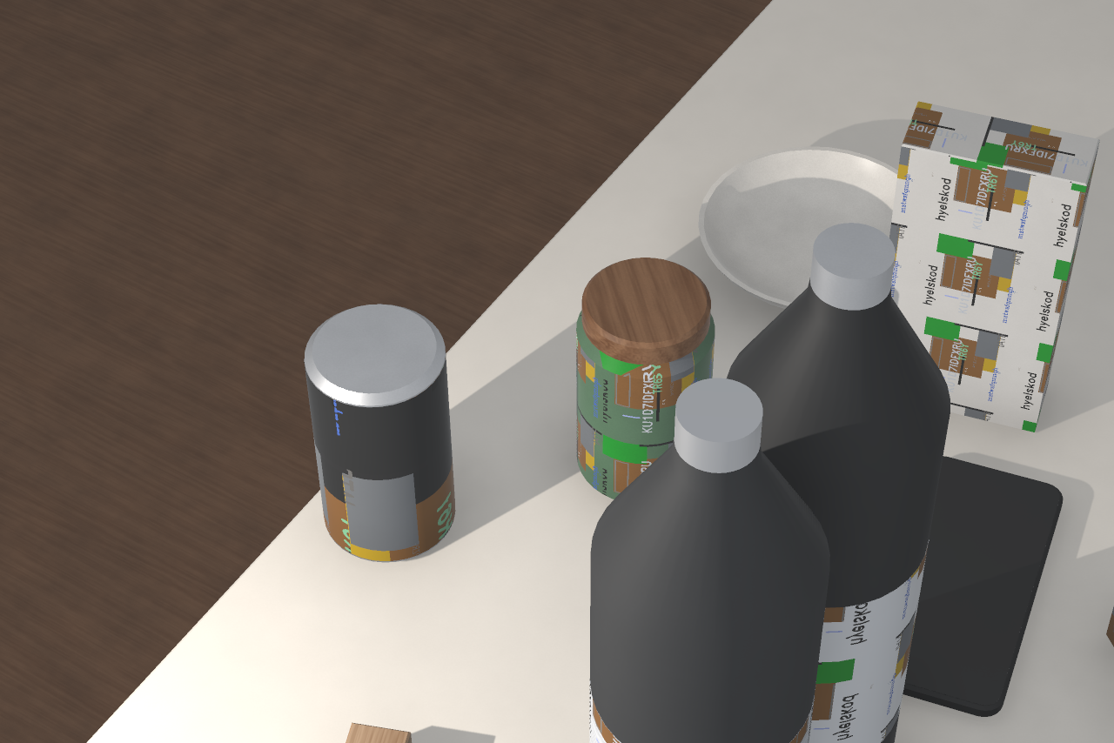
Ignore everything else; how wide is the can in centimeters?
6.5
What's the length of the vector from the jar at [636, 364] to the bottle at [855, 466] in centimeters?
24.0
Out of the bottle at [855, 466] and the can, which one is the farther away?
can
